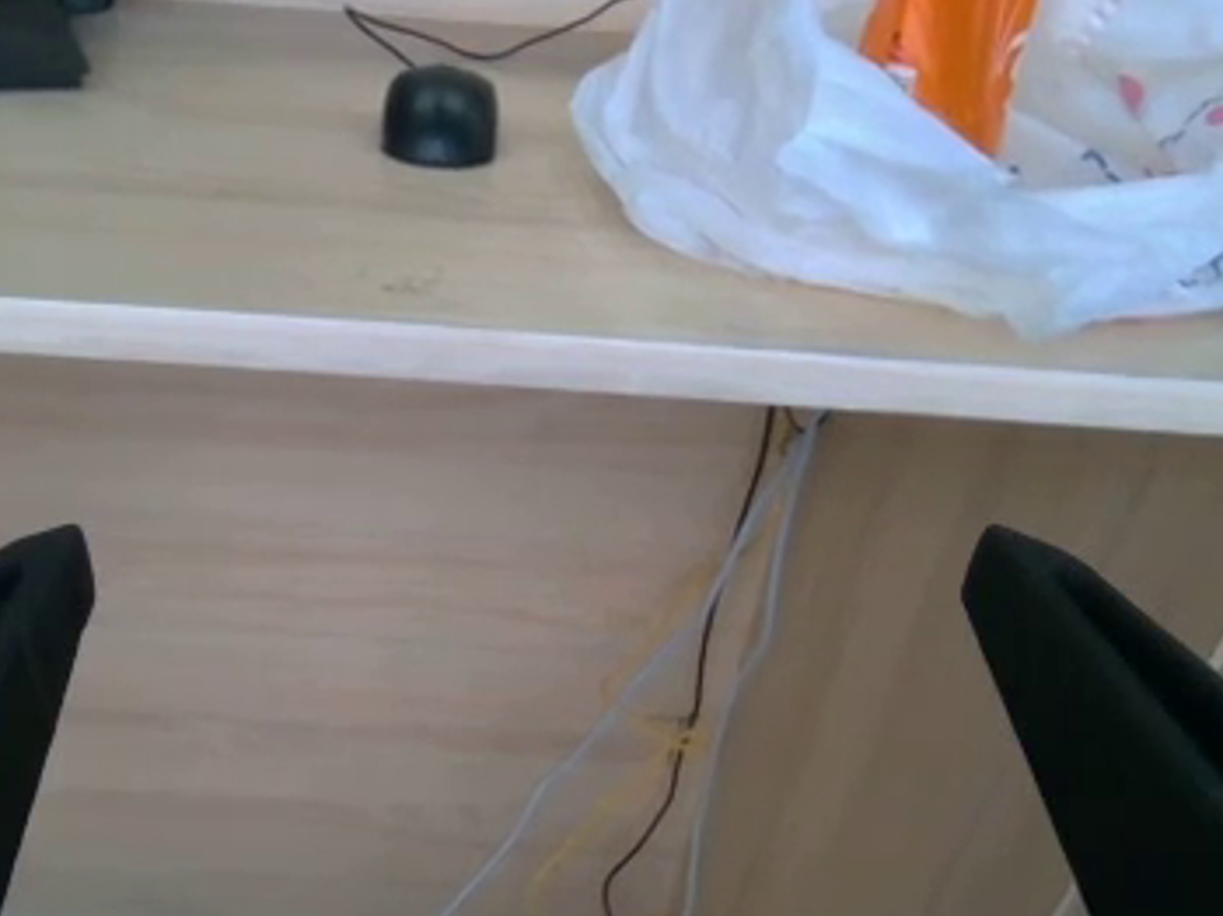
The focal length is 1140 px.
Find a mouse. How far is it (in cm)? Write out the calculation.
Location: (442, 110)
Edge pixels: (386, 117), (497, 117)
Size in the image = 497 − 386 = 111 px
Real size ≈ 4.9 cm
Distance from the camera = focal length × real size ÷ size in the image = 1140 × 4.9 ÷ 111 = 50.3 cm
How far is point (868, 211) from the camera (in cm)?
34.5
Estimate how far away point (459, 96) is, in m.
0.491
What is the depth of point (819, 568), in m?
0.852
